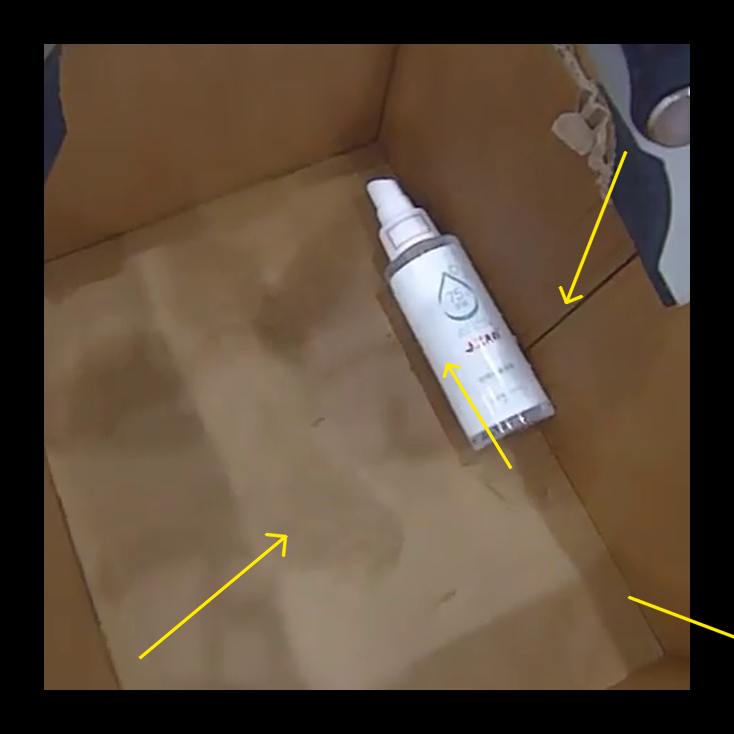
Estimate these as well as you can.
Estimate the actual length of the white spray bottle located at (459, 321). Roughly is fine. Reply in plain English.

That's around 140 millimetres.

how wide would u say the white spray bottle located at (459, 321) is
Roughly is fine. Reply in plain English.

It measures about 38 millimetres.

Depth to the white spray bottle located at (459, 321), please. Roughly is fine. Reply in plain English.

304 millimetres, roughly.

